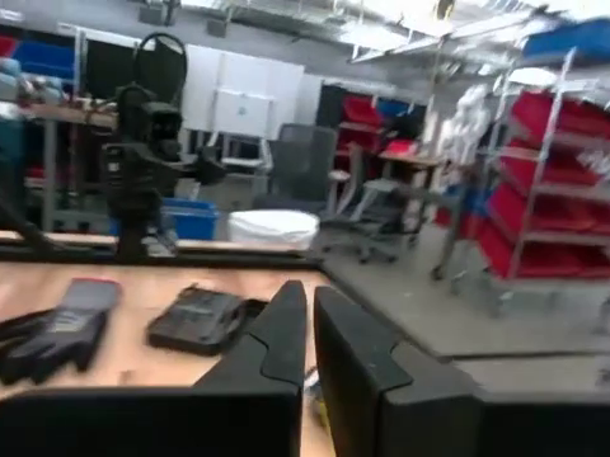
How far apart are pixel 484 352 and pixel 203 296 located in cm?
225.2

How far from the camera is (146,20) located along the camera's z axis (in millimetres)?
4732

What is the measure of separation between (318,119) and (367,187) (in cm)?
118.4

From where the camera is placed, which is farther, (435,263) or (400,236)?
(400,236)

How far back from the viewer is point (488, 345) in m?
2.50

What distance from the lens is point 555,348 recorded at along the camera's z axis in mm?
2632

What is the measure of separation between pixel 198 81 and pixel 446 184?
107.75 inches

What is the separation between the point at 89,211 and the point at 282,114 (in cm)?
267.0

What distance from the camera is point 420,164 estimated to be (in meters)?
4.12

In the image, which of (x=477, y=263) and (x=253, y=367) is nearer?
(x=253, y=367)

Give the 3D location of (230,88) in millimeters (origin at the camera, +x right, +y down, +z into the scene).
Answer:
(-816, -1533, 4452)

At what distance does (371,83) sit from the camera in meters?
5.33

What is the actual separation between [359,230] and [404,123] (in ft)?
4.66

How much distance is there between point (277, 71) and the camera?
180.64 inches

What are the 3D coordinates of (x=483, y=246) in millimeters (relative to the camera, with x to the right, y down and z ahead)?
(1362, 142, 3274)

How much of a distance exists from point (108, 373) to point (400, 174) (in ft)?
13.76

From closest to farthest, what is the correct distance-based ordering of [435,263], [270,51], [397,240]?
[435,263]
[397,240]
[270,51]

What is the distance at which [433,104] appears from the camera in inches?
212.72

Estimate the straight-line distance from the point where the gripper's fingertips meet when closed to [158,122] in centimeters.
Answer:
52.4

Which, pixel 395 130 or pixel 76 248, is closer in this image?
pixel 76 248

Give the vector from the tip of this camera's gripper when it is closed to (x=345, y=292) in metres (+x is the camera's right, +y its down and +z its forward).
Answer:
(0.067, 0.093, 0.619)

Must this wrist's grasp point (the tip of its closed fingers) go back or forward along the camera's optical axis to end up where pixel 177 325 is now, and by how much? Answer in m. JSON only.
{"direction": "forward", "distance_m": 0.383}

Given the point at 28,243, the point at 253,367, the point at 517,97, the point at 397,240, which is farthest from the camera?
the point at 397,240

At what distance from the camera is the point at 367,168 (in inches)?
170.12

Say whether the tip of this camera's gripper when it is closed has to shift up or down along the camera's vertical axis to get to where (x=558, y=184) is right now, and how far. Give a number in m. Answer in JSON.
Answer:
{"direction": "up", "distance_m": 0.316}

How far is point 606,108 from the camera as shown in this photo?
3001mm

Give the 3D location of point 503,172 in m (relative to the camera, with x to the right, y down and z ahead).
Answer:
(1.434, -0.409, 3.106)
